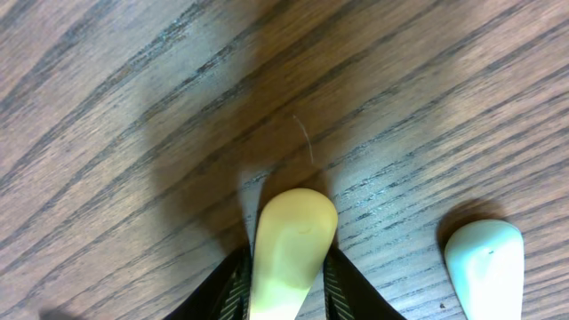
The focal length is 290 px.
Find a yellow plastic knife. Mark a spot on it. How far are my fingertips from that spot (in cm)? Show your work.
Where the fingertips would meet: at (281, 264), depth ≈ 9.5 cm
Yellow plastic knife: at (289, 244), depth ≈ 8.2 cm
Forward = object depth − fingertip depth = 8.2 − 9.5 = -1.3 cm
Right of the fingertips ≈ 0.2 cm
Down from the fingertips ≈ -1.1 cm
Straight-line distance = √(forward² + right² + down²) = √((-1.3)² + 0.2² + (-1.1)²) = 1.7 cm
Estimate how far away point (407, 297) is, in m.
0.105
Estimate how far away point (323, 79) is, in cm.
6.9
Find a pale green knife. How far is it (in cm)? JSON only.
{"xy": [484, 261], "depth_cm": 8.5}
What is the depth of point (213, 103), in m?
0.071
